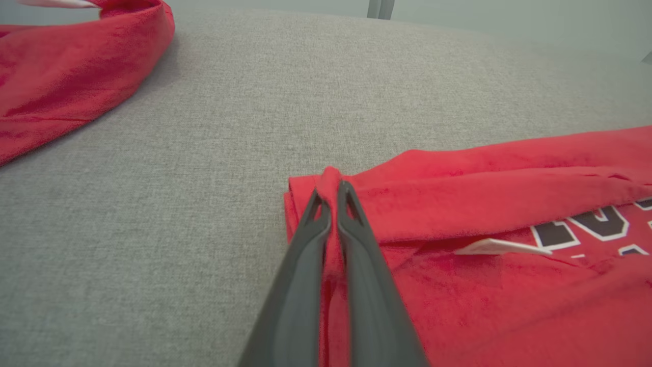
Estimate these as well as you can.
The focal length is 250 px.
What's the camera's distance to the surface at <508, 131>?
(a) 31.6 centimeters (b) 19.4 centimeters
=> b
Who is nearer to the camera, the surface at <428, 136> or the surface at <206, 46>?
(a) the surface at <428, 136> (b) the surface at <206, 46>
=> a
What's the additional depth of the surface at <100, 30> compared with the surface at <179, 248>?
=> 2.2 centimeters
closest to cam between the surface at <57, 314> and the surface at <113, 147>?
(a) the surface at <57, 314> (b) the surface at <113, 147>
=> a
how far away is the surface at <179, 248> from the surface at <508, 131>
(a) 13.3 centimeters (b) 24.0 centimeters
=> b
